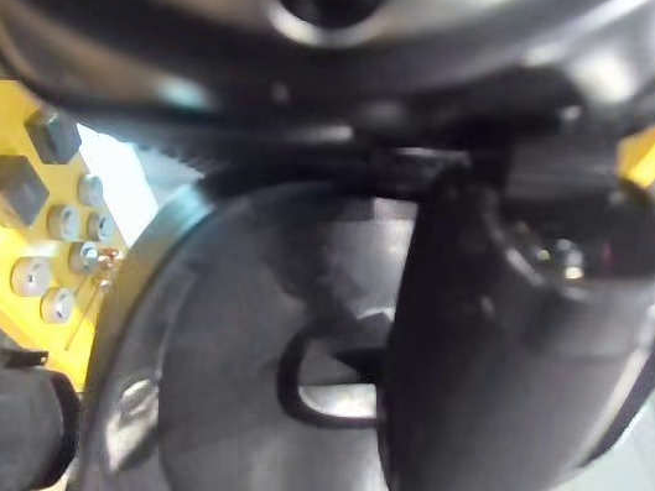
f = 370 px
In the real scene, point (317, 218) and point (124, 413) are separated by 5.5 centimetres, point to point.
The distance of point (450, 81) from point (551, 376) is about 4.1 centimetres.
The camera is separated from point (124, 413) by 7.4 centimetres.
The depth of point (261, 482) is 9.2 centimetres.
